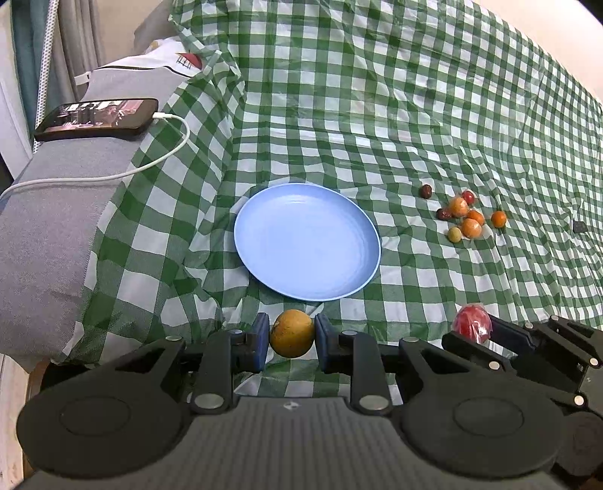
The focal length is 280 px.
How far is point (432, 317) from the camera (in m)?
0.346
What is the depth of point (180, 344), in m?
0.090
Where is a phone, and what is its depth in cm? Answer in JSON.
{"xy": [126, 118], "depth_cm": 25.2}
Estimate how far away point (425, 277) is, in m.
0.388
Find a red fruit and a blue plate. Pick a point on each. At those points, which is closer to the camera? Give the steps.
Red fruit: at (472, 322), depth ≈ 15.9 cm
Blue plate: at (304, 240), depth ≈ 39.2 cm
Depths: 15.9 < 39.2
Closer: red fruit
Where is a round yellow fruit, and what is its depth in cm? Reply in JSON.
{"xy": [292, 334], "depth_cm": 12.6}
